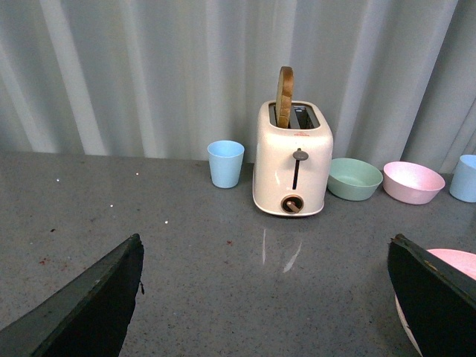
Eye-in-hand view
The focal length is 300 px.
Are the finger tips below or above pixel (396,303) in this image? The finger tips appear above pixel (396,303) in the image.
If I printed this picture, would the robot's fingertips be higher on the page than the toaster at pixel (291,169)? No.
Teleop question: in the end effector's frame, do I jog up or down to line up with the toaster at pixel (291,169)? Shift down.
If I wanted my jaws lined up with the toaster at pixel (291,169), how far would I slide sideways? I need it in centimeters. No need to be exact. Around 8 cm right.
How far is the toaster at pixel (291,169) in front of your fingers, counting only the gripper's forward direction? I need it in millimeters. 363 mm from the fingertips.
